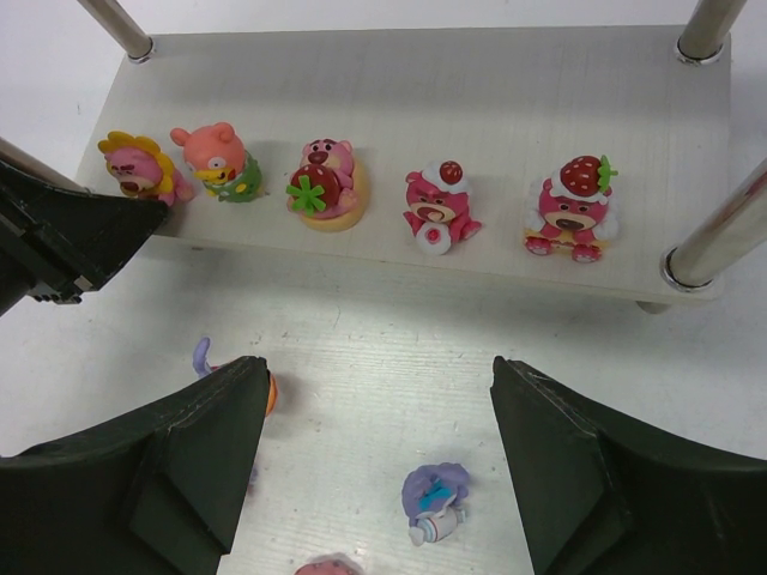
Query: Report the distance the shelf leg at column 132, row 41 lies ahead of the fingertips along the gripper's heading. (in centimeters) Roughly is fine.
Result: ~35cm
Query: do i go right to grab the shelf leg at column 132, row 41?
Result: no
